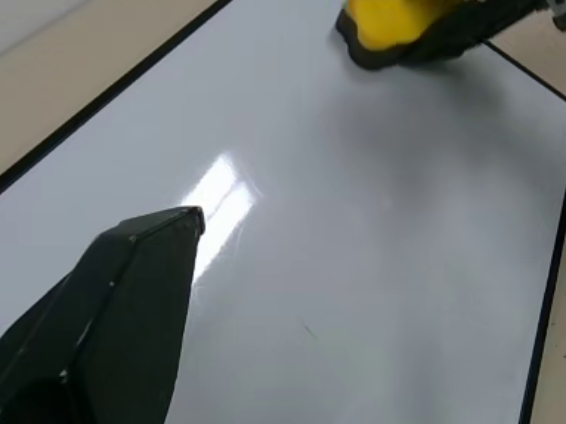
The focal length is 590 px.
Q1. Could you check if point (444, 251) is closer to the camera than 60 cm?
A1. Yes

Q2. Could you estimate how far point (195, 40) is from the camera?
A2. 25.3 cm

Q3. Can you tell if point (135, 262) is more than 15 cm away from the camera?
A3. No

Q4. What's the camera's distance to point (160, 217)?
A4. 9.8 cm

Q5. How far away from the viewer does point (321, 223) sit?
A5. 23.2 cm

